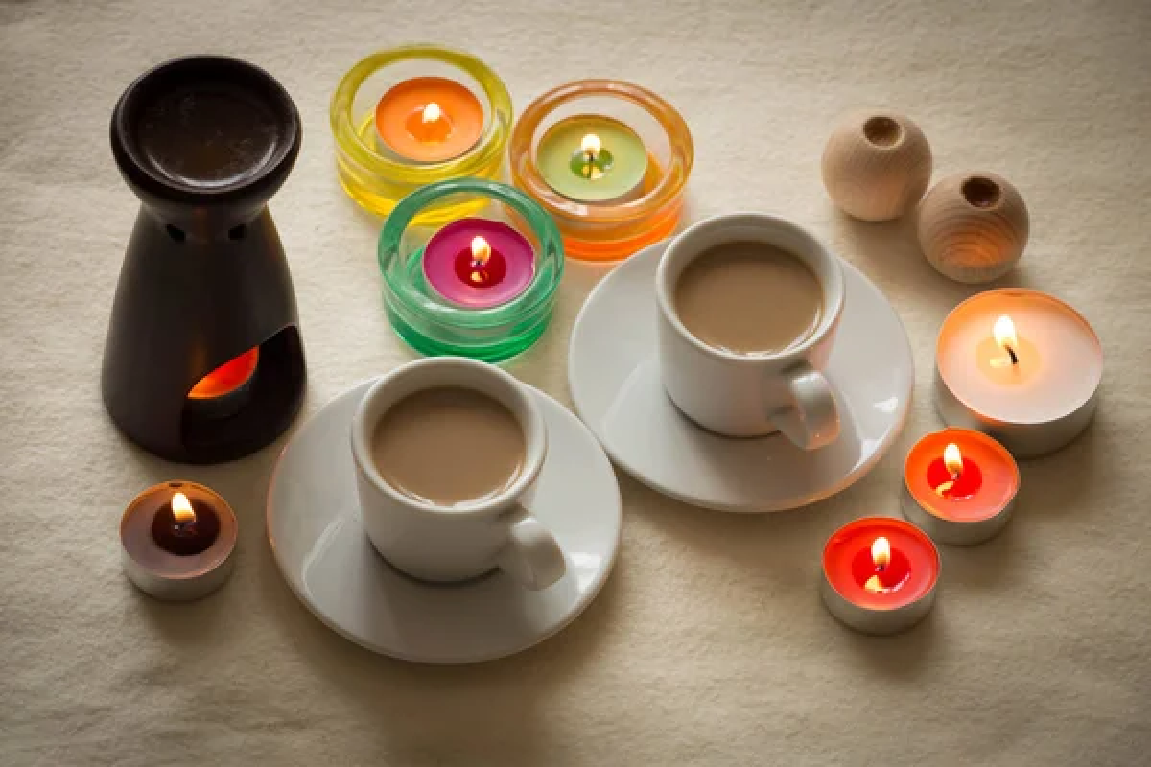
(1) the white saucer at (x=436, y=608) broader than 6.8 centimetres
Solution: Yes.
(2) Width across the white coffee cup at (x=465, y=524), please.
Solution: Around 6.1 centimetres, I'd say.
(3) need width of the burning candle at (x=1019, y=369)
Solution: It measures about 5.9 centimetres.
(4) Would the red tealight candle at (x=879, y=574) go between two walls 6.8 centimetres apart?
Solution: Yes.
